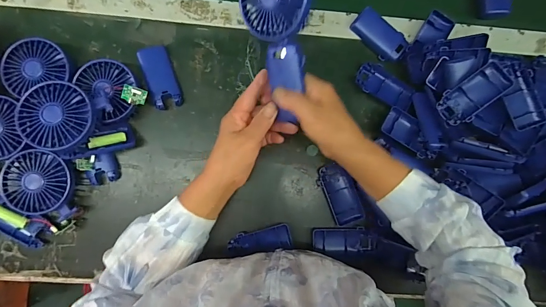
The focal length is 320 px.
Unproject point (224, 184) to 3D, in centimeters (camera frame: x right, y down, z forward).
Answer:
(-5.9, 3.7, 38.4)

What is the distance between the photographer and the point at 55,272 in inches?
18.51

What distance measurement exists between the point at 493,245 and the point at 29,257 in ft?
2.004

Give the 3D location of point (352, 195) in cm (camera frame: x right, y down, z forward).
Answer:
(12.1, 6.4, 48.6)

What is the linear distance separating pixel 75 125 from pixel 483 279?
1.632 feet

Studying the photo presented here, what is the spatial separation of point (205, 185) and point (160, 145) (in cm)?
14.5

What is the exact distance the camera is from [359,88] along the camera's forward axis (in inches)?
19.85

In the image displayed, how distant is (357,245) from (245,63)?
331 millimetres

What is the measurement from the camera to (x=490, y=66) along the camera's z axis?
1.416 feet

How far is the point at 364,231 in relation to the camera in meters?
0.487

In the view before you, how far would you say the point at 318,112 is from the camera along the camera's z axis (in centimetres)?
36.0

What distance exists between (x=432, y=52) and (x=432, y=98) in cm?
6.4

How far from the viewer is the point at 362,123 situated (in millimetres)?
509

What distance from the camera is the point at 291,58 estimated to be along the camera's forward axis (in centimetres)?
36.8

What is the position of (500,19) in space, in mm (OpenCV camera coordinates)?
(348, -205, 489)

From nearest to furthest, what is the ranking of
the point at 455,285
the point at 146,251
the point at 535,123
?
1. the point at 455,285
2. the point at 146,251
3. the point at 535,123

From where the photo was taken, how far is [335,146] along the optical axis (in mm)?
377

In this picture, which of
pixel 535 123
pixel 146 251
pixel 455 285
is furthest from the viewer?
pixel 535 123

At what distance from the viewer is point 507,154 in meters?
0.434

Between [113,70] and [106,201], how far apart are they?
0.637ft

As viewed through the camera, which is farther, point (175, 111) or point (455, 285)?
point (175, 111)

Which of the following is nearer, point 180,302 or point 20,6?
point 180,302

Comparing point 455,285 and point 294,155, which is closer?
point 455,285
